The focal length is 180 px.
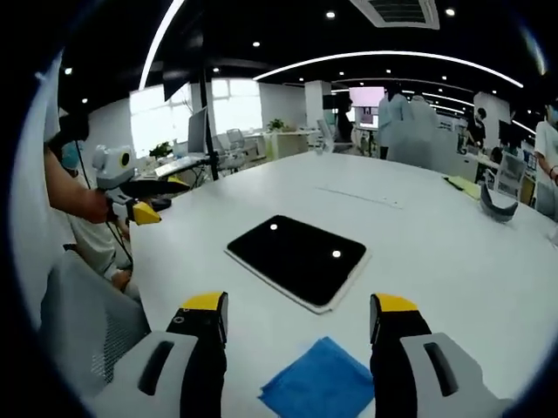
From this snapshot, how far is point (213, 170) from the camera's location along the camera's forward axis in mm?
971

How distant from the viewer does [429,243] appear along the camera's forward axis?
297 mm

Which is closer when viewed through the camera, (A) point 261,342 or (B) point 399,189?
(A) point 261,342

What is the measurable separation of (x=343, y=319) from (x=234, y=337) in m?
0.14

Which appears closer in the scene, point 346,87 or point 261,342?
point 261,342

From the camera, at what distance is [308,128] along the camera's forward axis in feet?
15.07

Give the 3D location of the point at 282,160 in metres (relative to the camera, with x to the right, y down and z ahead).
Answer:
(-0.043, -0.305, 1.048)

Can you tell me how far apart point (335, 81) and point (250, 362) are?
7.39 m

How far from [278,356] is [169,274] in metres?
0.25

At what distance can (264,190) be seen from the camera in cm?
62.2

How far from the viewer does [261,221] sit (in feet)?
1.44

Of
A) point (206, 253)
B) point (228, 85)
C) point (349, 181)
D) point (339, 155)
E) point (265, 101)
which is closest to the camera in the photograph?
point (206, 253)

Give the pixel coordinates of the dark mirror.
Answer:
(299, 258)

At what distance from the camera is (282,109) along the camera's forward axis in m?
5.59

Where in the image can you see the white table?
[452,269]

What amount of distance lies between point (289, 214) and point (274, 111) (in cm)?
600.1

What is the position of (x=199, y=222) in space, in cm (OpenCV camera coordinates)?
(-24.5, 2.7, 45.8)

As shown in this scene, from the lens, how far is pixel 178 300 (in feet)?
0.76

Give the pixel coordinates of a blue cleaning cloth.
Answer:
(319, 385)

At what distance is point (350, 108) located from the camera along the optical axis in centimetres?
220.7
